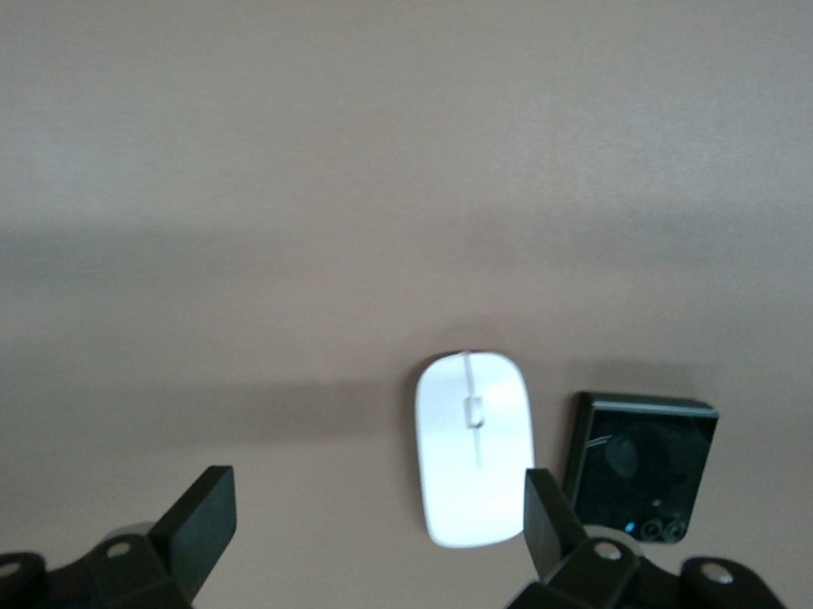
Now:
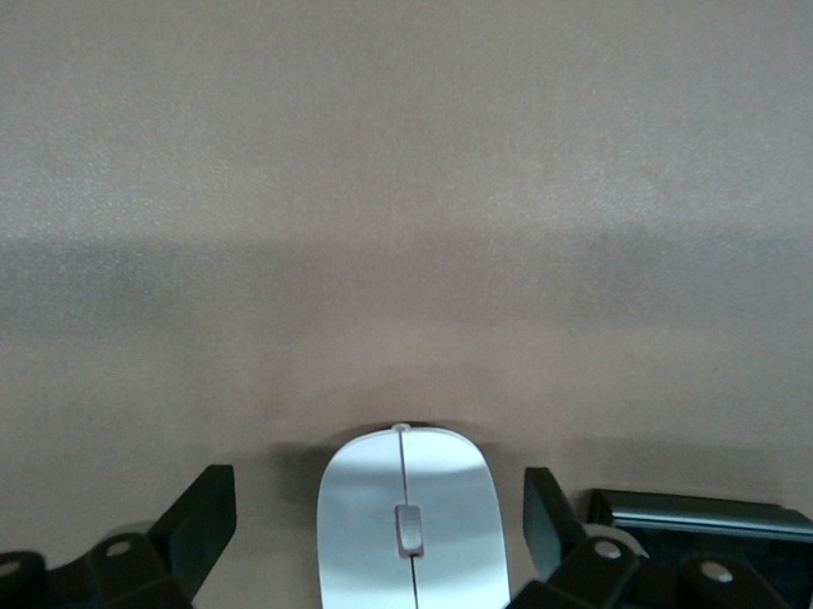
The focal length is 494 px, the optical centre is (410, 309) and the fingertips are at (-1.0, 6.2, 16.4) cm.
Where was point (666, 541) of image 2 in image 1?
[624, 418]
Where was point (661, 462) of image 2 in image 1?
[624, 374]
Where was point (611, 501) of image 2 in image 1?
[592, 397]
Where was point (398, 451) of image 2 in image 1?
[466, 365]
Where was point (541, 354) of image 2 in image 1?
[551, 303]
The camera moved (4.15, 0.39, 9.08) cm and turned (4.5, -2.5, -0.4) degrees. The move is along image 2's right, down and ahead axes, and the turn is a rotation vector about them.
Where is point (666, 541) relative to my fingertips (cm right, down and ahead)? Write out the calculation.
In image 1: (624, 418)
Lens distortion: small
With the camera's turn undone = (624, 418) rotated by (-4.5, 2.5, 0.4) degrees = (654, 464)
Shift in y = 464 − 541 = -77 px
Pixels from centre = 464 − 309 = 155 px
Depth = (focal length × move down − pixels from centre × move ahead) / shift = (494 × 0.39 − 155 × 9.08) / (-77) = (192.66 − 1407.4) / (-77) = -1214.74 / (-77) = 15.8 cm
Right of the camera = (x − centre x) × depth / focal length = (666 − 410) × 15.8 / 494 = 8.2 cm
Down from the camera = (y − centre y) × depth / focal length = (541 − 309) × 15.8 / 494 = 7.4 cm
Offset = (right, down, depth) − fingertips = (8.2, 7.4, 15.8) − (-1.0, 6.2, 16.4) = (9.2, 1.2, -0.6) cm
Between the fingers? no
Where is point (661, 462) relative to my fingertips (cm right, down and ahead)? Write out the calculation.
In image 1: (624, 374)
Lens distortion: small
With the camera's turn undone = (624, 374) rotated by (-4.5, 2.5, 0.4) degrees = (653, 417)
Shift in y = 417 − 462 = -45 px
Pixels from centre = 417 − 309 = 108 px
Depth = (focal length × move down − pixels from centre × move ahead) / shift = (494 × 0.39 − 108 × 9.08) / (-45) = (192.66 − 980.64) / (-45) = -787.98 / (-45) = 17.5 cm
Right of the camera = (x − centre x) × depth / focal length = (661 − 410) × 17.5 / 494 = 8.9 cm
Down from the camera = (y − centre y) × depth / focal length = (462 − 309) × 17.5 / 494 = 5.4 cm
Offset = (right, down, depth) − fingertips = (8.9, 5.4, 17.5) − (-1.0, 6.2, 16.4) = (9.9, -0.8, 1.1) cm
Between the fingers? no
